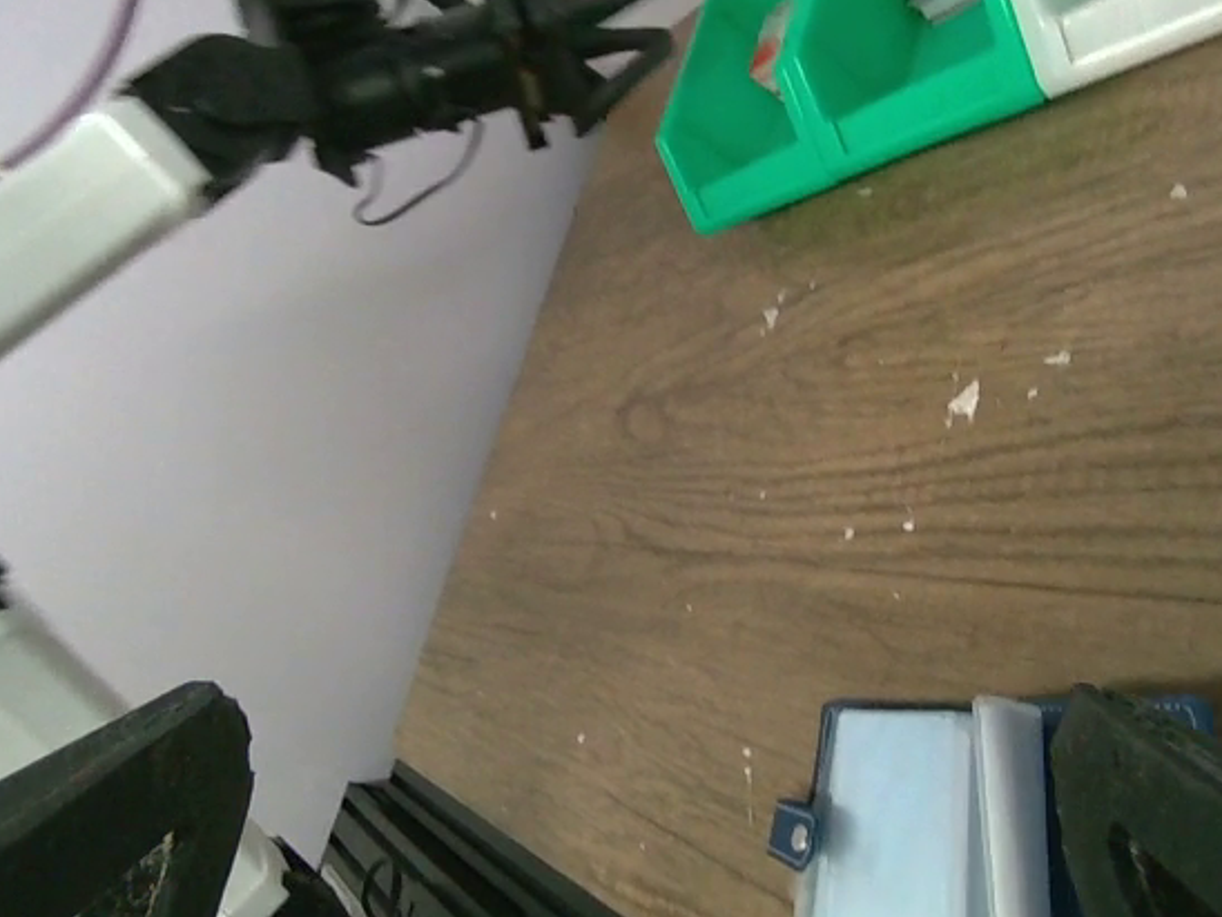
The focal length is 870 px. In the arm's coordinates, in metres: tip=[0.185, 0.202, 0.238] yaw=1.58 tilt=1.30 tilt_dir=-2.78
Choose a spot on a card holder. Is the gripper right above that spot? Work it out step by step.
Card holder: at (933, 828)
Where the gripper would land: right of the image
Error right in the image: about -0.114 m
Error up in the image: about 0.049 m
Image right, in the arm's axes = (cos(yaw), sin(yaw)) = (cos(1.58), sin(1.58)) = (-0.009, 1.000)
Image up, in the arm's axes = (-sin(yaw), cos(yaw)) = (-1.000, -0.009)
Move = error right * image right + error up * image up = -0.114 * (-0.009, 1.000) + 0.049 * (-1.000, -0.009) = (-0.048, -0.114) m
Goal = tip + move = (0.185, 0.202) + (-0.048, -0.114) = (0.137, 0.088) m
Length of the move = sqrt((-0.048)^2 + (-0.114)^2) = 0.124 m
Lined up (within 0.02 m)? 0.124 >= 0.02, so no
